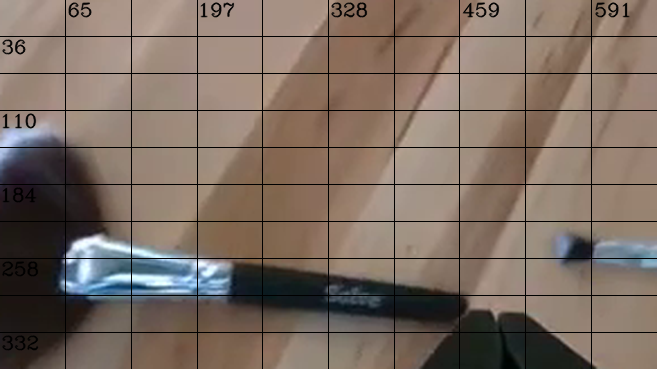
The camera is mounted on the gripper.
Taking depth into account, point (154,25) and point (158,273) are 88mm apart.
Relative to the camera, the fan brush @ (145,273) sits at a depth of 225mm.
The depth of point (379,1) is 270mm.
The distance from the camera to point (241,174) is 244mm.
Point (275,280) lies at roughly 225mm from the camera.
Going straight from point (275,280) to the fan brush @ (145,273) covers 38mm.
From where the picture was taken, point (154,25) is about 261mm away.
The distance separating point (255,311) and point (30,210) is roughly 71mm.
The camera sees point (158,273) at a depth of 225mm.
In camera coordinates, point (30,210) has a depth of 227mm.
